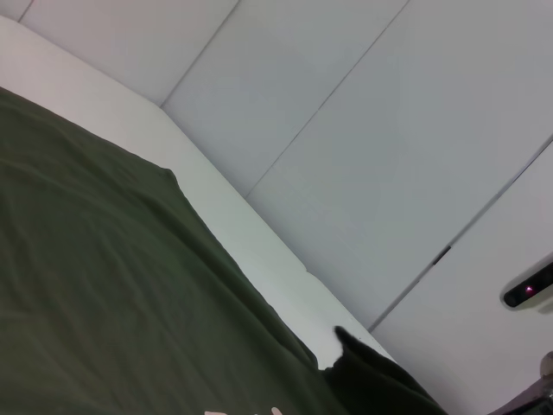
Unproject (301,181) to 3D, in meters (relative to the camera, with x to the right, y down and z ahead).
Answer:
(0.062, -0.059, 1.036)

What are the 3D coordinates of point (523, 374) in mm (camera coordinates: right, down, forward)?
(376, 244, 791)

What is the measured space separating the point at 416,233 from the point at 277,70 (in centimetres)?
45.3

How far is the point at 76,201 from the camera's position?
499 millimetres

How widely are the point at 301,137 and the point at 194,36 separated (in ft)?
1.139

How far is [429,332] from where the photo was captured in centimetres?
86.5

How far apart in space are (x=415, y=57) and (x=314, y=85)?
199 millimetres

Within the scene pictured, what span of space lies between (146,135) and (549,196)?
0.661 m

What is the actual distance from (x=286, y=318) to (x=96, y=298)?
308mm

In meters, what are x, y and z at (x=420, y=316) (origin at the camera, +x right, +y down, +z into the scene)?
(0.247, 0.175, 0.875)

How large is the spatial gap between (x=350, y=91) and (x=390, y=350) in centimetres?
48.7

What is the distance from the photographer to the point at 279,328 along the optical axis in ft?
1.792

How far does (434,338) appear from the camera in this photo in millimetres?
859

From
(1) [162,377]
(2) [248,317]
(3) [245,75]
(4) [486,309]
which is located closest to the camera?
(1) [162,377]

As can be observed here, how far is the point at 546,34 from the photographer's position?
86.5cm

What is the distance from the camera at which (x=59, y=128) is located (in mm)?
615

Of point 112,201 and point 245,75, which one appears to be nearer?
point 112,201

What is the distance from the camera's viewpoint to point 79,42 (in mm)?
1016

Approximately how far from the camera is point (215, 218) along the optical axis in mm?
799

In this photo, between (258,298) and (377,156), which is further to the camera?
(377,156)

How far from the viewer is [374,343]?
85.3 centimetres

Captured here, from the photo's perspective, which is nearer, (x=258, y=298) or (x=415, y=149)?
(x=258, y=298)

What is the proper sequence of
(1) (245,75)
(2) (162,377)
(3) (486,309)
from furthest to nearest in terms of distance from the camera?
(1) (245,75), (3) (486,309), (2) (162,377)
